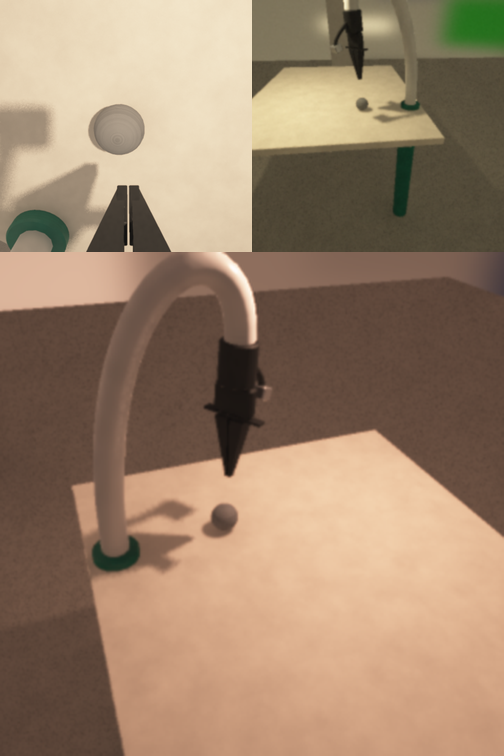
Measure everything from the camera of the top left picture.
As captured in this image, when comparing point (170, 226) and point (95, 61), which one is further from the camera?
point (170, 226)

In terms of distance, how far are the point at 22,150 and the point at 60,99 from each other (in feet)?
0.300

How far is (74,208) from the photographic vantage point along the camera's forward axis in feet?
1.074

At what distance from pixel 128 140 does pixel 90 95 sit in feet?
0.258

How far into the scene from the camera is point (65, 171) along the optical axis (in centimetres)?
30.5

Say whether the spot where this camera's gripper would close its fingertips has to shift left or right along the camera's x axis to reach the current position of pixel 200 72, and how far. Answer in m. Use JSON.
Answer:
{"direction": "right", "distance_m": 0.083}

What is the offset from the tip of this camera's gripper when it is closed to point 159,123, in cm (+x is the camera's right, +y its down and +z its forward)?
(4.0, -4.9, 12.7)

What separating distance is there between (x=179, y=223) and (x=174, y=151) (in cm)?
12.1

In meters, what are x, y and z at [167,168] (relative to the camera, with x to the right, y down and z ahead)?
(0.055, 0.056, 0.297)

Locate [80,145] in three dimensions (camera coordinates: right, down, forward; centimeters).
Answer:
(-5.9, 2.6, 29.0)

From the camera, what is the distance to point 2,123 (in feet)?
0.928

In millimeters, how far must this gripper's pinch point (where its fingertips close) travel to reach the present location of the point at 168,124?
145

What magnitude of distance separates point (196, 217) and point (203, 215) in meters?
0.011

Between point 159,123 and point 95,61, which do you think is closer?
point 95,61

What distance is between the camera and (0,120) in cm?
28.2

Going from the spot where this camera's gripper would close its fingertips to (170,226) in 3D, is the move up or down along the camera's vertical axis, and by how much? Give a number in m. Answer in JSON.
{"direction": "down", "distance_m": 0.105}

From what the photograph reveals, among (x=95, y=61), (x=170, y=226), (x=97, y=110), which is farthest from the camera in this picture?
(x=170, y=226)

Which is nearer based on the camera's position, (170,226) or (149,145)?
(149,145)

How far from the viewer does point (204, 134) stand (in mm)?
278

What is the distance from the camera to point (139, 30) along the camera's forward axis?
0.781 feet

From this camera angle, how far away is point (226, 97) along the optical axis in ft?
0.856

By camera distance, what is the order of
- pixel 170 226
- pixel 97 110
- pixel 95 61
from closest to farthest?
pixel 95 61
pixel 97 110
pixel 170 226

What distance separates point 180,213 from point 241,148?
126mm

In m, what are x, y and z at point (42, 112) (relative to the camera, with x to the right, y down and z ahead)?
(-0.103, -0.016, 0.276)

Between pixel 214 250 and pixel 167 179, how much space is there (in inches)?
5.97

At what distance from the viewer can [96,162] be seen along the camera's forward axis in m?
0.299

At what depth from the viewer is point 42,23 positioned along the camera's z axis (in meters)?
0.239
